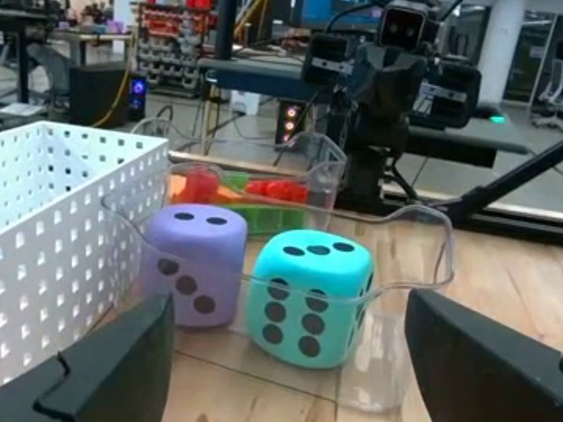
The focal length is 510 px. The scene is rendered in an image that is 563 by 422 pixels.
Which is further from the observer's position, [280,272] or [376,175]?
[376,175]

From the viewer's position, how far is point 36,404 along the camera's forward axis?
58mm

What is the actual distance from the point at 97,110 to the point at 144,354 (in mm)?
4856

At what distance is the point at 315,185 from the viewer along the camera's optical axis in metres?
0.717

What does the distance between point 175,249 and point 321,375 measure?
145 mm

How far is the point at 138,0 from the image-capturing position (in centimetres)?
463.4

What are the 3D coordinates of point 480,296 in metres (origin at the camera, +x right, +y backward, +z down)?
(0.208, -0.542, 0.089)

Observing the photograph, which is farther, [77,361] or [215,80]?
[215,80]

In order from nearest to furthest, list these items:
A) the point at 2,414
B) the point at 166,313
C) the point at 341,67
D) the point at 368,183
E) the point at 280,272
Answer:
the point at 2,414 < the point at 166,313 < the point at 280,272 < the point at 341,67 < the point at 368,183

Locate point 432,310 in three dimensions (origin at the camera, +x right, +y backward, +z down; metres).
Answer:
(0.028, -0.095, 0.018)

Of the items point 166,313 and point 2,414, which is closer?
point 2,414

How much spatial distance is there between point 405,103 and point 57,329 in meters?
0.399

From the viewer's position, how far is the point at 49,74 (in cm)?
452.1

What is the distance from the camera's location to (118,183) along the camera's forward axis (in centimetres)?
39.8

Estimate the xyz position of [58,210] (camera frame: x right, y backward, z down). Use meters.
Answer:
(-0.141, -0.310, -0.001)

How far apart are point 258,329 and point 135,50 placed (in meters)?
4.892

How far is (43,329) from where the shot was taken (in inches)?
12.11

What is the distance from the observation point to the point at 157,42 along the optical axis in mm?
4782

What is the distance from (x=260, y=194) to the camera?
26.40 inches

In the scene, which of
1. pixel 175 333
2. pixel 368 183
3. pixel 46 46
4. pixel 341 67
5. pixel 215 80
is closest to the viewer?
pixel 175 333

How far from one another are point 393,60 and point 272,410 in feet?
1.252

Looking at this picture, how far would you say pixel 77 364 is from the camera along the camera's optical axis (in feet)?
0.226

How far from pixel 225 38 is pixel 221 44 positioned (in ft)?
0.065
